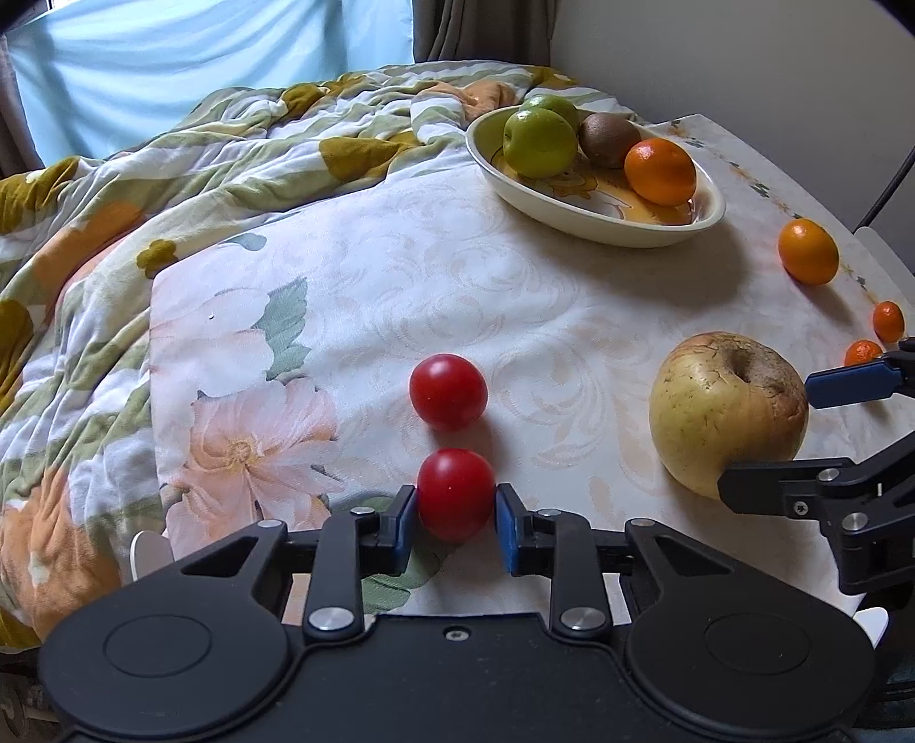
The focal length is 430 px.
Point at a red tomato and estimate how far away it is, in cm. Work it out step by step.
Pixel: (456, 483)
Edges: (456, 448), (456, 542)
Span in pixels = 542 - 448 = 94 px
Physical span: about 3.2 cm
Depth = focal length * physical span / span in pixels = 430 * 3.2 / 94 = 14.6 cm
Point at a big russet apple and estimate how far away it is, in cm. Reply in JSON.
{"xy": [725, 400], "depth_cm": 12.6}
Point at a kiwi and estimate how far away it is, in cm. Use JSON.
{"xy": [605, 135], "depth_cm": 26.5}
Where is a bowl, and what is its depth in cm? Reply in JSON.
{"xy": [611, 207], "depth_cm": 26.2}
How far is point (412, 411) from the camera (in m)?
0.18
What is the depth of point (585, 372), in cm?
19.6
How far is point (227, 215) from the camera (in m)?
0.51
